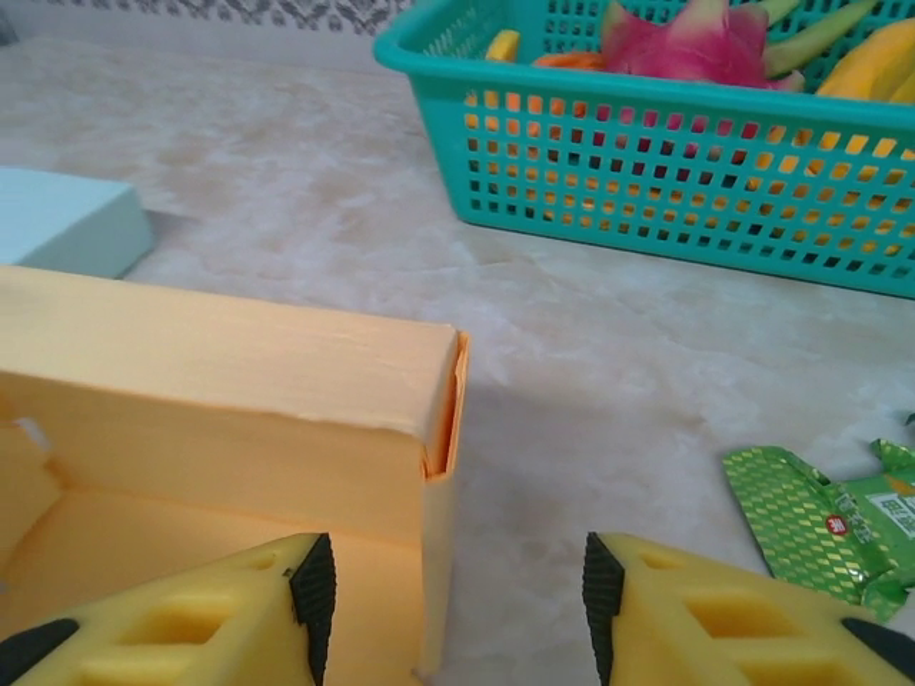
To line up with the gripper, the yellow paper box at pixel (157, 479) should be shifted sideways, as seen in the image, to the right.
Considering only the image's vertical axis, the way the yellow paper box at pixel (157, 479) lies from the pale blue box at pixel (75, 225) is down.
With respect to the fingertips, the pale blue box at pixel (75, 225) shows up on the left side of the frame.
